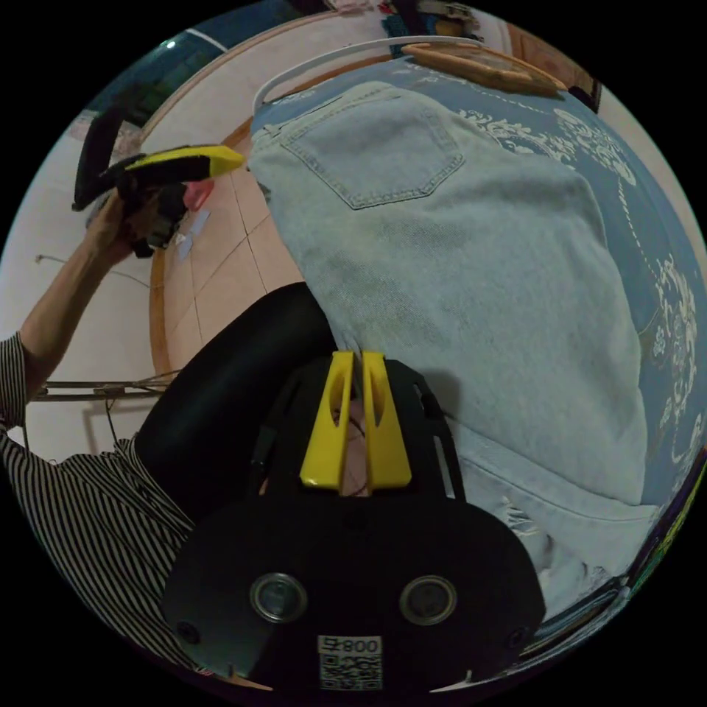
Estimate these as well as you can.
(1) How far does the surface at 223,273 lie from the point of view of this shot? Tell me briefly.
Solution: About 1.093 m.
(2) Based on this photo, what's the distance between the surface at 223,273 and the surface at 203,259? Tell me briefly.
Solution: About 0.413 m.
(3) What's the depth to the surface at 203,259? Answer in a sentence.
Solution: It's roughly 1.220 m from the lens.
